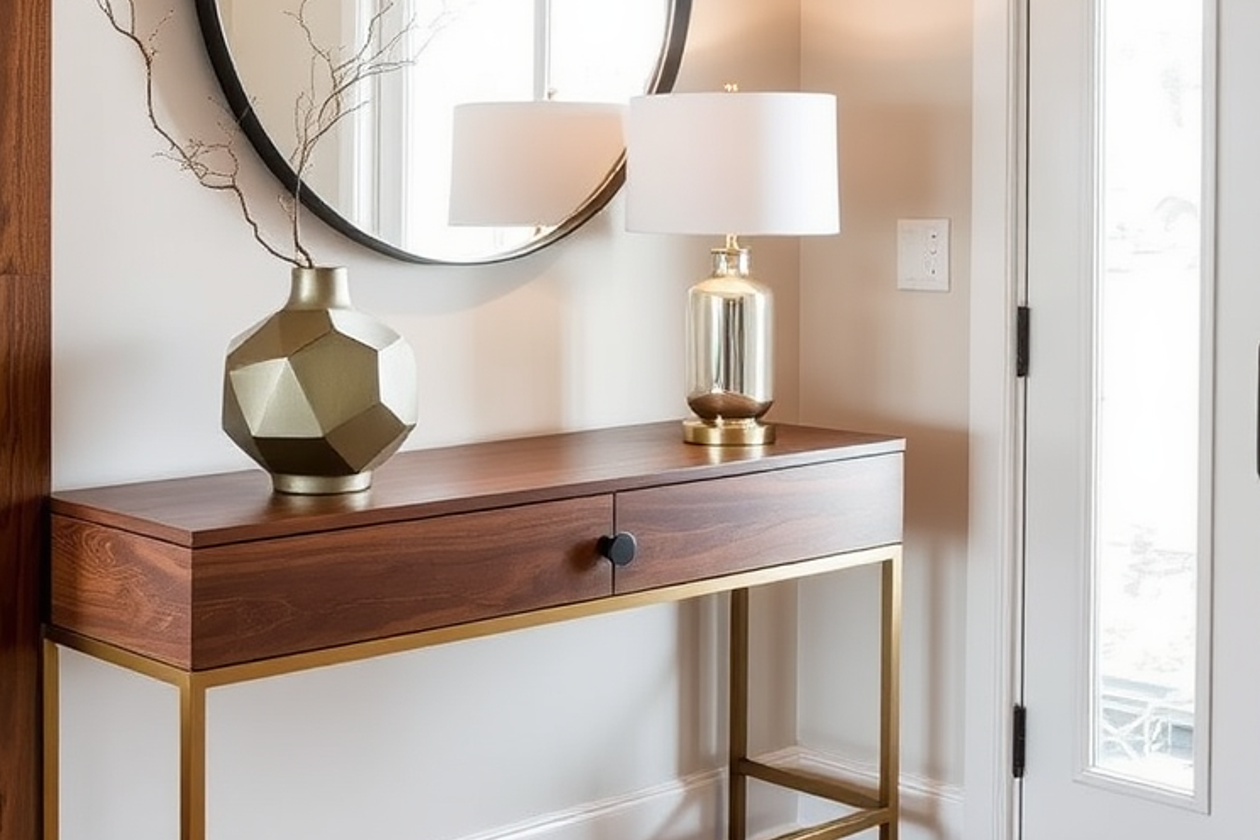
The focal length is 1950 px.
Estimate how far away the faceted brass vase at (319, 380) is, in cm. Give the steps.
Endpoints: (319, 266), (319, 495)
Real size ≈ 30.4 cm
Size in pixels = 495 - 266 = 229 px
Distance from the camera = focal length * real size / size in pixels = 1950 * 30.4 / 229 = 258.9 cm
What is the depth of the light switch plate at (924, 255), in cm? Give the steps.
Endpoints: (924, 218), (924, 292)
Real size ≈ 13.4 cm
Size in pixels = 292 - 218 = 74 px
Distance from the camera = focal length * real size / size in pixels = 1950 * 13.4 / 74 = 353.1 cm
